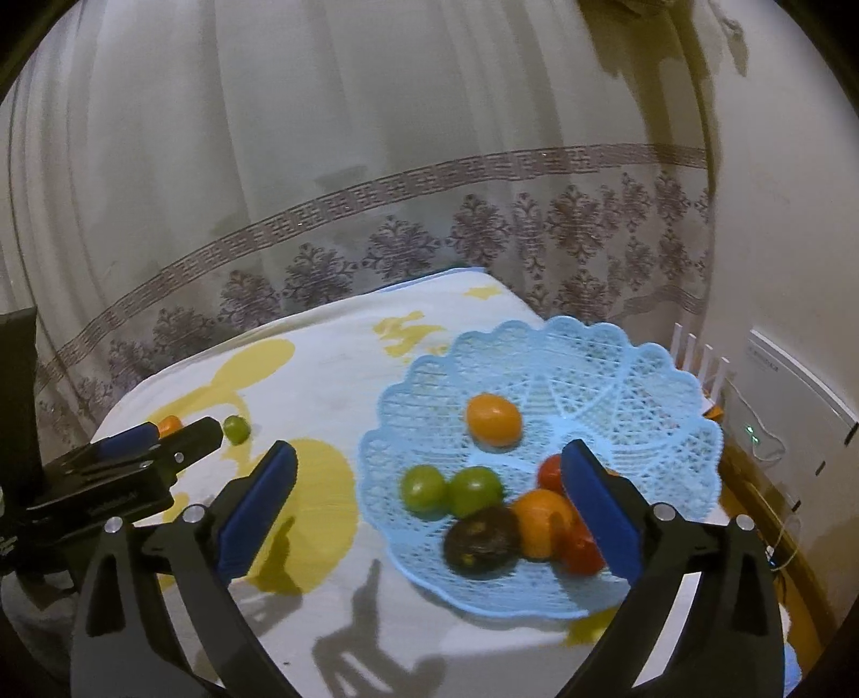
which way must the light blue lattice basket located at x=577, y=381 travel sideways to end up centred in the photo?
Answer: left
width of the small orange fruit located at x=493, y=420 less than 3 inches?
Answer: Yep.
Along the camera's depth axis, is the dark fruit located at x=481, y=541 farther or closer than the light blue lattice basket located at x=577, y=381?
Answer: closer
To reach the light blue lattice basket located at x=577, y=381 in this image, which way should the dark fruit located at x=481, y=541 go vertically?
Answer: up
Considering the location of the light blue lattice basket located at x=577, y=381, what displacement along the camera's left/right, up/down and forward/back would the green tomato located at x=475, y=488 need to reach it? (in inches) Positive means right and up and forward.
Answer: [3.6, 2.1, 2.6]
